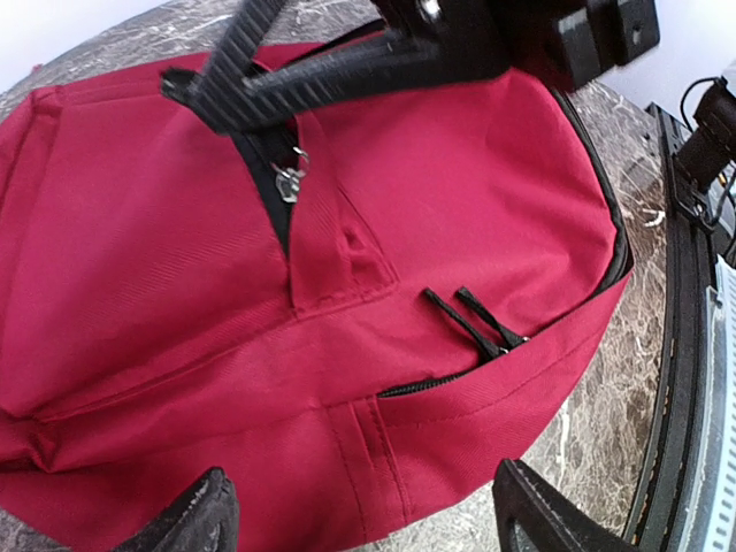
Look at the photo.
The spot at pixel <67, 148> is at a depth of 8.1in.
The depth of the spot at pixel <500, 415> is 6.0in.
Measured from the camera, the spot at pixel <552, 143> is 8.4in away.
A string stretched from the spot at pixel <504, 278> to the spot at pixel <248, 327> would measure 4.9in.
